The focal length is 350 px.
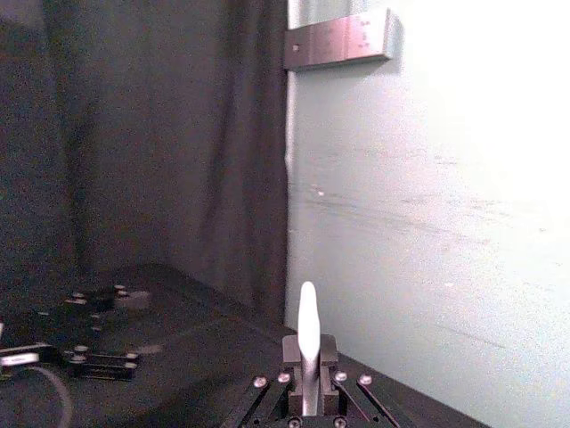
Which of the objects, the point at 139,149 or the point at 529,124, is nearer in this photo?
the point at 529,124

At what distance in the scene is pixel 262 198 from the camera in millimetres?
901

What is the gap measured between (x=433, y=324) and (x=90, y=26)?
0.895 meters

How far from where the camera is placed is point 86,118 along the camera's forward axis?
69.0cm

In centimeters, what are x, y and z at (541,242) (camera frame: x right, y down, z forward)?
(43.1, 4.7, 58.4)

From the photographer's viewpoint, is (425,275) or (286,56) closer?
(425,275)

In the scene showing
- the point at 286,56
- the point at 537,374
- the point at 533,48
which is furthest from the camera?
the point at 286,56

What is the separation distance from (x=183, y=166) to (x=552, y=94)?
2.359 feet

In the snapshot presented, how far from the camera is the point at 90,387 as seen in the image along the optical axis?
0.418 m

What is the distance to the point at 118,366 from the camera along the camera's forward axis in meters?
0.309

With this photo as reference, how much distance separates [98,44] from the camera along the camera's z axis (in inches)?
26.56

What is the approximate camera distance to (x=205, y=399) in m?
0.409

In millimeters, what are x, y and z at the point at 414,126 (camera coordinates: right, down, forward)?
(260, -177, 698)

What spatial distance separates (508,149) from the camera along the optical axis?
598 mm

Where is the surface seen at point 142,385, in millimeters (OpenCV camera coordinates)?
(-174, 209, 426)

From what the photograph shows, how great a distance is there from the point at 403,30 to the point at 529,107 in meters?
0.278

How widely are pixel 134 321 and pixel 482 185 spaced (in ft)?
2.134

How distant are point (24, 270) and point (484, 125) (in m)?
0.906

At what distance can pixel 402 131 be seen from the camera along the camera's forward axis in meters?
0.716

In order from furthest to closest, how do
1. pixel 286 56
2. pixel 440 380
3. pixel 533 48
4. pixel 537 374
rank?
pixel 286 56 > pixel 440 380 > pixel 537 374 > pixel 533 48

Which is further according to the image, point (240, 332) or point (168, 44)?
point (168, 44)

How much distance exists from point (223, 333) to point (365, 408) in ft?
1.539

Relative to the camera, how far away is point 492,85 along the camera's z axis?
60.0 cm
